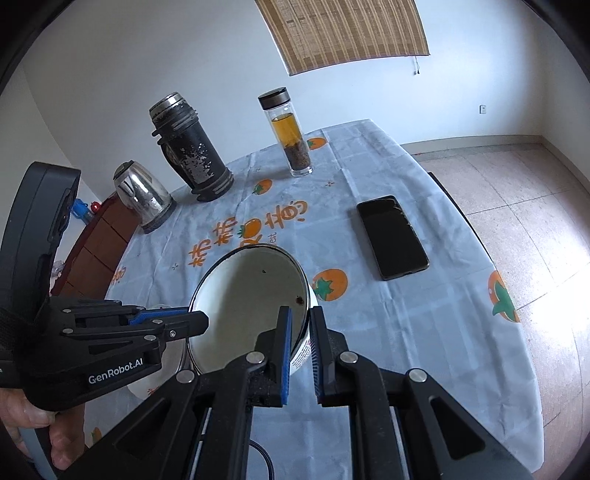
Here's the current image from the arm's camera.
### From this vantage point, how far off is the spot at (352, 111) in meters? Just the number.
1.53

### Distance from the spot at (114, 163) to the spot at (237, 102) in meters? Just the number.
1.51

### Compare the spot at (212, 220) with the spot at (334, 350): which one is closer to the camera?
spot at (334, 350)

